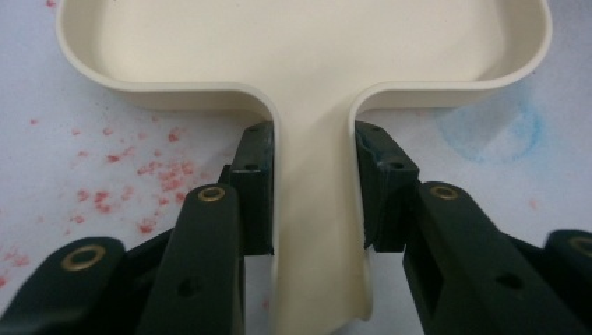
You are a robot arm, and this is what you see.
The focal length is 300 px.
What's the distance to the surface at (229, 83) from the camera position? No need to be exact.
0.09 meters.
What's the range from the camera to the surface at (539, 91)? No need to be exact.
0.13 meters.
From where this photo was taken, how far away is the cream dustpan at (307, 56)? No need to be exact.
0.12 meters.
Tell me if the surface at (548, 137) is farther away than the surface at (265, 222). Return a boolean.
True
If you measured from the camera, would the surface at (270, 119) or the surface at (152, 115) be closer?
The surface at (270, 119).
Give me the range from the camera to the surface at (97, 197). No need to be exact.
0.11 meters.
